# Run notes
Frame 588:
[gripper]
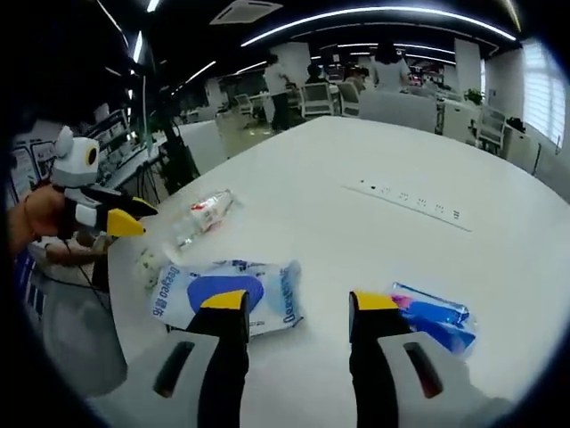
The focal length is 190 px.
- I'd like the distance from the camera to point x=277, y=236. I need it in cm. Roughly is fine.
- roughly 32 cm
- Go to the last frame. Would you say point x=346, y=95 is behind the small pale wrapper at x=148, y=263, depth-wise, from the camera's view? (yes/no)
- yes
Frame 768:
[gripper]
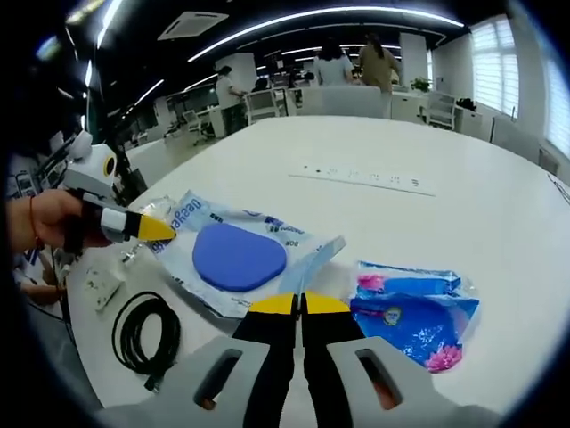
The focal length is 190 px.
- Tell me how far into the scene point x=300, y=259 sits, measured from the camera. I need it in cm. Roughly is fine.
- roughly 17 cm
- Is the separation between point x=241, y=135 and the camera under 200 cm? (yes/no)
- yes
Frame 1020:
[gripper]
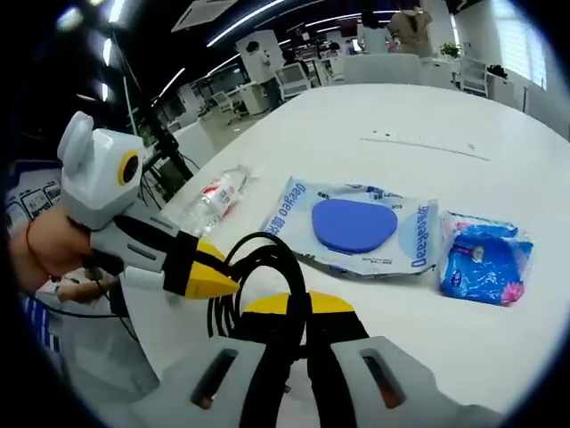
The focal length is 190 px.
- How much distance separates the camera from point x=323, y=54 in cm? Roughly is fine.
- roughly 368 cm
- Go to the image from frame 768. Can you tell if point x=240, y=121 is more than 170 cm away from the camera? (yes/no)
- yes
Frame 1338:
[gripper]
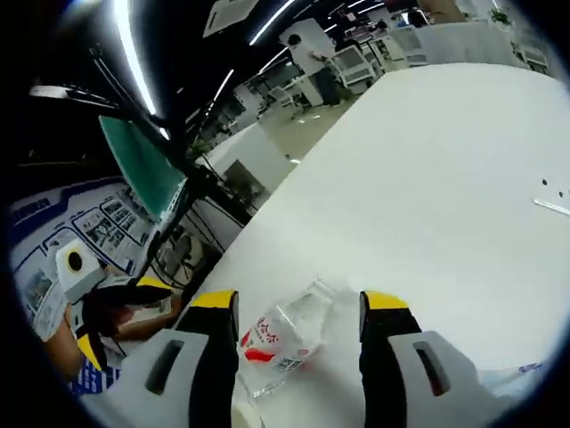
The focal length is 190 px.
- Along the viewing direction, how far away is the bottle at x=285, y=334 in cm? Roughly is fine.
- roughly 13 cm
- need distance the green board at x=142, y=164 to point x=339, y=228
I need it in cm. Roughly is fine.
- roughly 42 cm
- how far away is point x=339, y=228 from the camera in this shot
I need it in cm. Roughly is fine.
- roughly 24 cm
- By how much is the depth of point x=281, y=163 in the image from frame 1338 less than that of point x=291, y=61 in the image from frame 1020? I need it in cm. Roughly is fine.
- 37 cm
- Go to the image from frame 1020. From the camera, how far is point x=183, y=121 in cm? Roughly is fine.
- roughly 256 cm
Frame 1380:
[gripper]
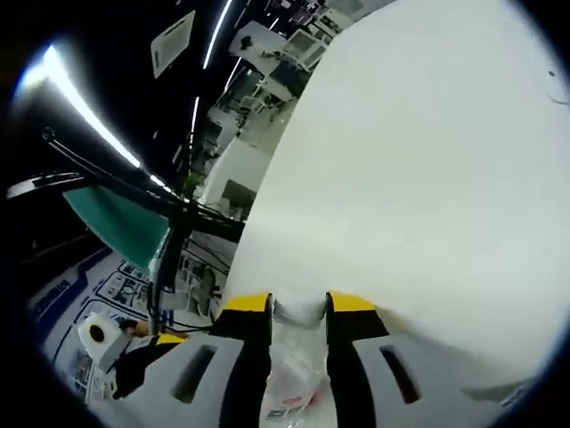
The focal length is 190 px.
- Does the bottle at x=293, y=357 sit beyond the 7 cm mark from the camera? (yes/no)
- yes
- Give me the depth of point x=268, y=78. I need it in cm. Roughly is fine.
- roughly 305 cm
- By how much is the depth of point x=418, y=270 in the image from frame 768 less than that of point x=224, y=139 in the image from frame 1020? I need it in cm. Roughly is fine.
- 308 cm
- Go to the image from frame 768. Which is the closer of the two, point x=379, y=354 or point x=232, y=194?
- point x=379, y=354
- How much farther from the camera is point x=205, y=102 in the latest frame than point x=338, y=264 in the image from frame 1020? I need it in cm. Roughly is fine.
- 381 cm
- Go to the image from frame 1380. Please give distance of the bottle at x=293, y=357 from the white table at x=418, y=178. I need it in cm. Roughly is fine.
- roughly 19 cm
